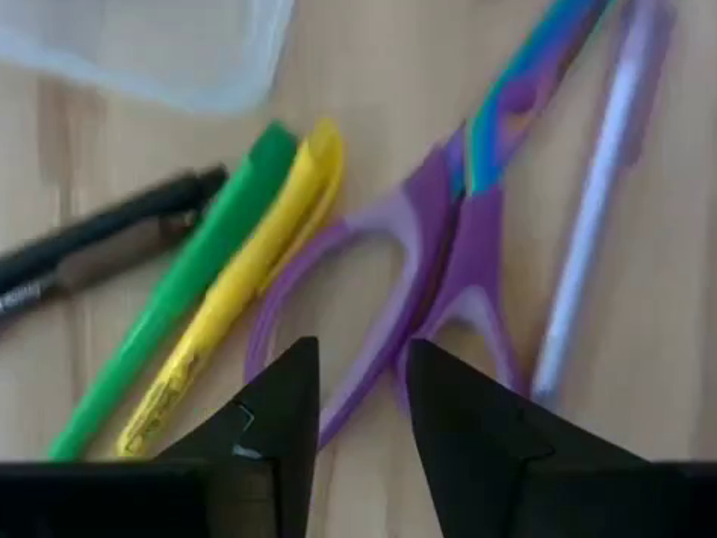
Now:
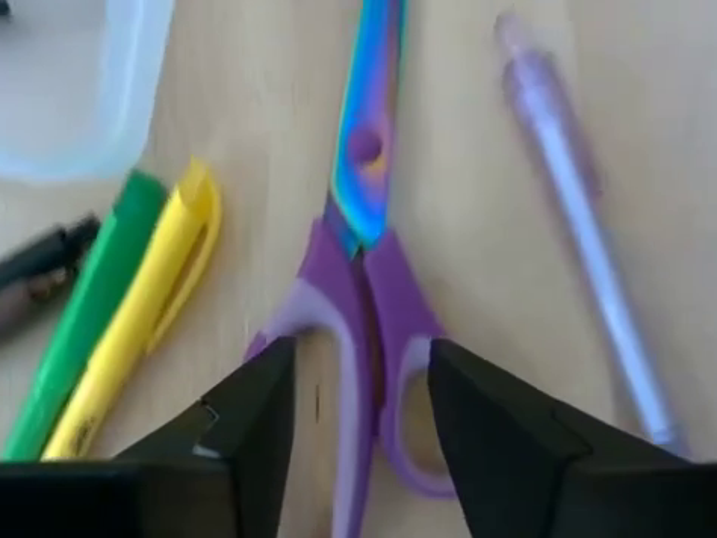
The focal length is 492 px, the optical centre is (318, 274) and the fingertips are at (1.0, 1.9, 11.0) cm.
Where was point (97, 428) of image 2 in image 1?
[207, 357]
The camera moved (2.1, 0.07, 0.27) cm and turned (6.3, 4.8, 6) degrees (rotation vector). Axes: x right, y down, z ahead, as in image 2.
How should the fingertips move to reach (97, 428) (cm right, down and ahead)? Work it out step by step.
In image 1: (207, 357)
Lens distortion: small
Without the rotation = (207, 357) rotated by (-6.3, -4.8, -6) degrees = (172, 430)
Shift in x = 172 - 97 = 75 px
Pixels from centre = 172 - 318 = -146 px
Depth = (focal length * move right - pixels from centre * move ahead) / shift = (492 * 2.1 - (-146) * 0.27) / 75 = (1033.2 - (-39.42)) / 75 = 1072.62 / 75 = 14.3 cm
Right of the camera = (x - centre x) * depth / focal length = (97 - 318) * 14.3 / 492 = -6.4 cm
Down from the camera = (y - centre y) * depth / focal length = (428 - 274) * 14.3 / 492 = 4.5 cm
Offset = (right, down, depth) - fingertips = (-6.4, 4.5, 14.3) - (1.0, 1.9, 11.0) = (-7.4, 2.6, 3.3) cm
Would the fingertips close on that exact spot? no
